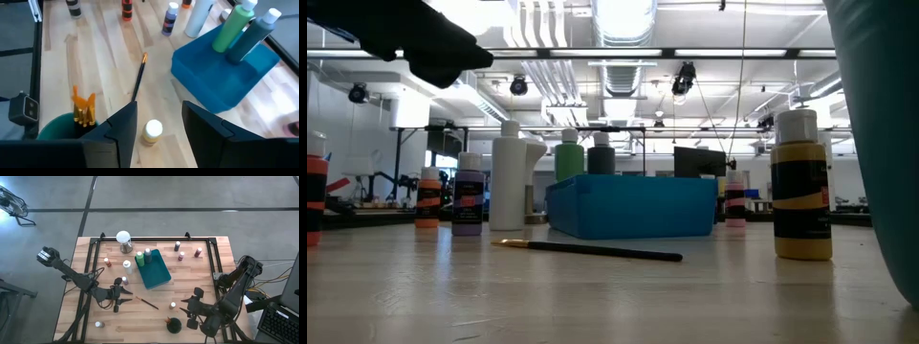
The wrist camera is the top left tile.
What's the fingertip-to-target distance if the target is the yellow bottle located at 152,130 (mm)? 143
